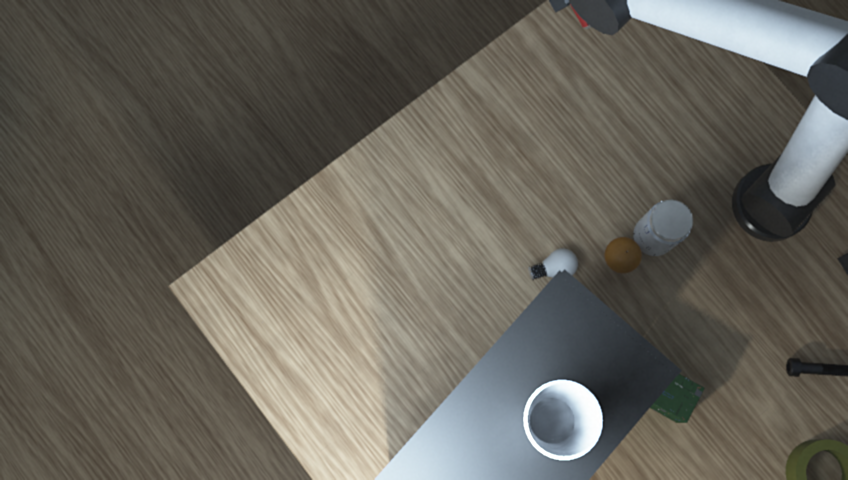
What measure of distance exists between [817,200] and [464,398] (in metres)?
0.778

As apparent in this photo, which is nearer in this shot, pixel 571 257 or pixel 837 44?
pixel 837 44

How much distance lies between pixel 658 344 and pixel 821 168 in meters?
0.414

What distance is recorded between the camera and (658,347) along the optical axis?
5.561 feet

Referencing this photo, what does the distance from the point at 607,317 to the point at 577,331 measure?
3.9cm

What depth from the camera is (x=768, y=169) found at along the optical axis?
164.8cm

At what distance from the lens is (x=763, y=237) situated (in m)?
1.705

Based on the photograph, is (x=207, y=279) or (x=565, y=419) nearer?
(x=565, y=419)

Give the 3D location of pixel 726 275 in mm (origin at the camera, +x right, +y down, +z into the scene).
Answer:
(514, 60, 1718)

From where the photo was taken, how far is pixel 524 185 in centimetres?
174.9

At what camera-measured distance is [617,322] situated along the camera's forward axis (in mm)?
1180

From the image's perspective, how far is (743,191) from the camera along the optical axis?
1.709m

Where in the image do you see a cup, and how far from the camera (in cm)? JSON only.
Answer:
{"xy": [563, 420], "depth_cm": 115.6}

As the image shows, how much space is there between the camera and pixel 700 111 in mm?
1772

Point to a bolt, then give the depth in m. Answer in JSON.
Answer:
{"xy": [814, 368], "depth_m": 1.662}

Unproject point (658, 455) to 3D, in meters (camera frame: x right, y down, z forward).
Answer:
(0.386, 0.355, 1.662)

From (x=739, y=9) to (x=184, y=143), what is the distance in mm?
1656

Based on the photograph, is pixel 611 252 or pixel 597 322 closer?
pixel 597 322

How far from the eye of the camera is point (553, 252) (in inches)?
66.53
